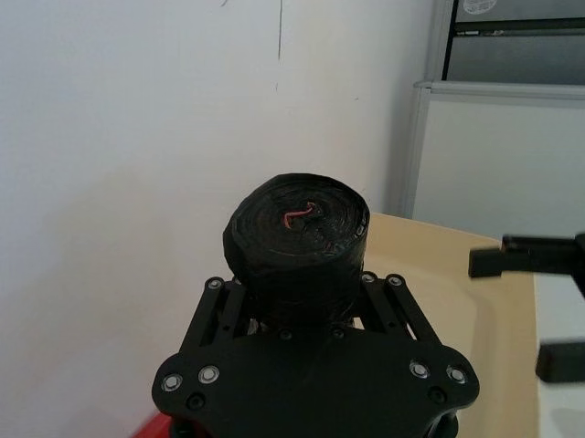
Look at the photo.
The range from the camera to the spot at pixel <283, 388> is 3.9 in.
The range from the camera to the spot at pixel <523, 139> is 23.1 in.
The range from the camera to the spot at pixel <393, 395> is 3.7 in.
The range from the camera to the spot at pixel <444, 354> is 4.3 in.
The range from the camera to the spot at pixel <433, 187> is 26.8 in.
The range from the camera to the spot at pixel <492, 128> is 23.7 in.
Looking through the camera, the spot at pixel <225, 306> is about 5.5 in away.
